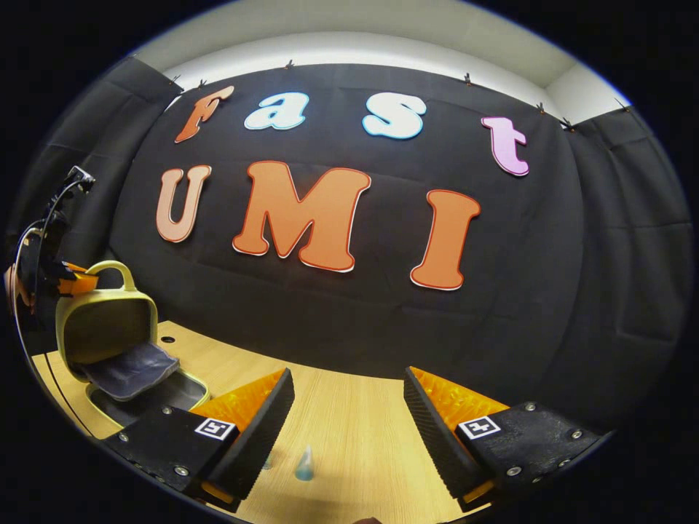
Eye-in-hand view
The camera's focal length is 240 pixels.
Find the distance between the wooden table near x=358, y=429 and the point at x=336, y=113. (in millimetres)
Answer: Estimated: 1024 millimetres.
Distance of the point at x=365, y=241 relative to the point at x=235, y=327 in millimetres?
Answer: The distance is about 513 millimetres.
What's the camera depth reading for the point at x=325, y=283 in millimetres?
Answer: Its depth is about 624 millimetres.
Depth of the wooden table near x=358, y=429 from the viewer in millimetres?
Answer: 415 millimetres or so.
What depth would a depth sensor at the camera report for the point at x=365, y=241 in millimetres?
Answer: Maybe 608 millimetres.
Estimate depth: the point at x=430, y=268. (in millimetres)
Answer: Looks like 605 millimetres.
